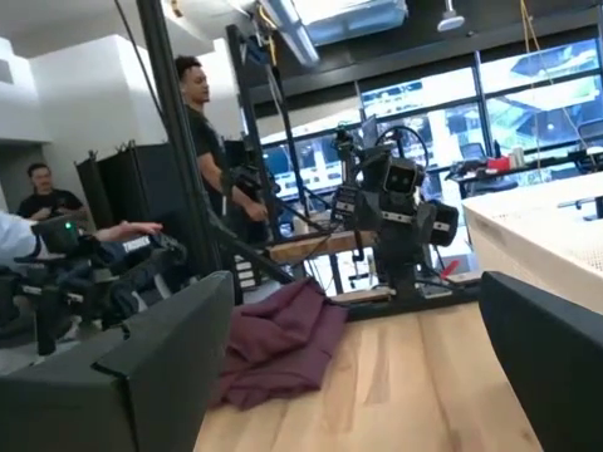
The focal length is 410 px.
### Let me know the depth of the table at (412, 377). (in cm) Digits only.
52.9

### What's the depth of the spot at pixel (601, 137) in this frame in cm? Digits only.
409.1

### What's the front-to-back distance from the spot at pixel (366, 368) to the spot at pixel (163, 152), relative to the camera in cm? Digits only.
326.7

